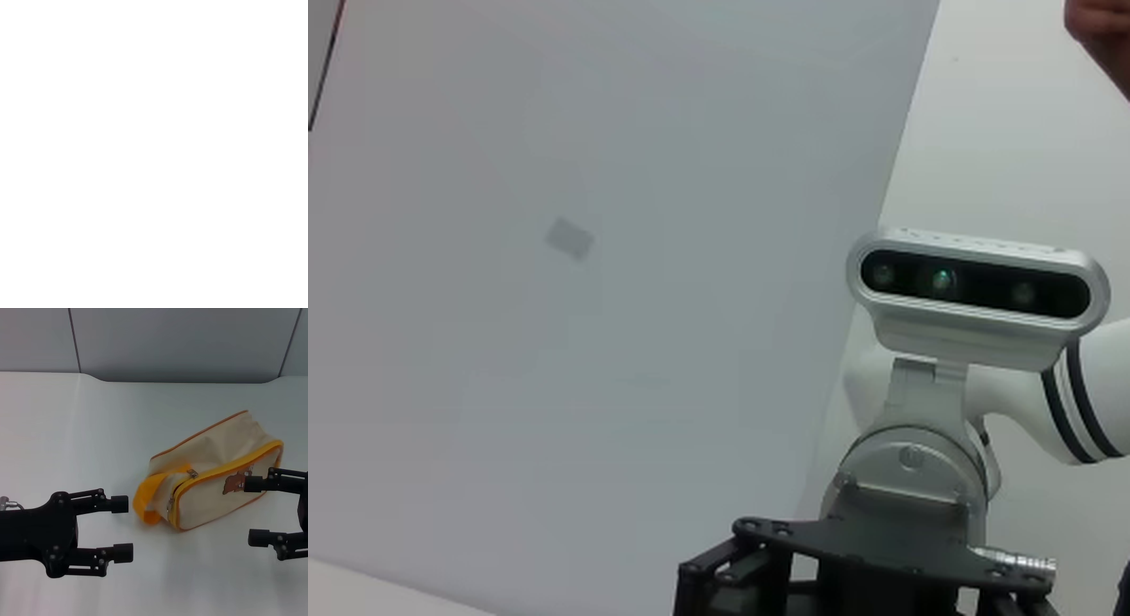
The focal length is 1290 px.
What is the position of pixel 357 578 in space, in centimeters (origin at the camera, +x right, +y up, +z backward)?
(-24.5, -18.4, -87.2)

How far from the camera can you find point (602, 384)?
2.885ft

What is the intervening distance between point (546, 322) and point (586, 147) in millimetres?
124

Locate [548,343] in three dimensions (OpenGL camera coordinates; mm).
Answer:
(-117, -25, -884)

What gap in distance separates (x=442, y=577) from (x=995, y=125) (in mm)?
1134

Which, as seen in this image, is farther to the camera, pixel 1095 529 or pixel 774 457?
pixel 1095 529

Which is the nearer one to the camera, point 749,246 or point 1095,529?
point 749,246

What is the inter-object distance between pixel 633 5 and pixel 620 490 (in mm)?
332

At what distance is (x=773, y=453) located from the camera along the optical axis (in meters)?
0.869

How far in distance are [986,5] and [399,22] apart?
107.2cm

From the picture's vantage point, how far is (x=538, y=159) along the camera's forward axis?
35.00 inches

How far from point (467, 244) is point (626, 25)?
186mm

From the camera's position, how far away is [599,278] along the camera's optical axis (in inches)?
34.72

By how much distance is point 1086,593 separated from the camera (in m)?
1.774

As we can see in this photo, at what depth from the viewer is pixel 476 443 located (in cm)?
88.7

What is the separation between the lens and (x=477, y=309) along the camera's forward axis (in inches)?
35.02

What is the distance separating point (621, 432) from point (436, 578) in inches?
6.48

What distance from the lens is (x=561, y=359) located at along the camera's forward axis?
2.896 feet

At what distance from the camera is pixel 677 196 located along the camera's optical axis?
87.9 centimetres

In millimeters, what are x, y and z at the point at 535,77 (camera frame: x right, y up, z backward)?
(-127, 160, -891)

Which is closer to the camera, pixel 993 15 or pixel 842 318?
pixel 842 318
